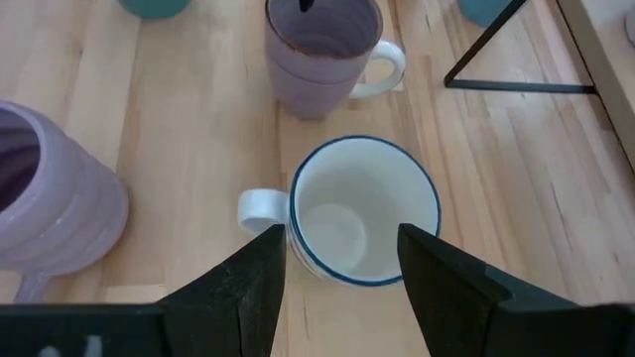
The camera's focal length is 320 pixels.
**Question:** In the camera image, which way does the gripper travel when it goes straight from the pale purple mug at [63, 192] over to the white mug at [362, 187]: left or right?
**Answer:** right

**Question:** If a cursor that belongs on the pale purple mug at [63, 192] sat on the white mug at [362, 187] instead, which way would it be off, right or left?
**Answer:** right

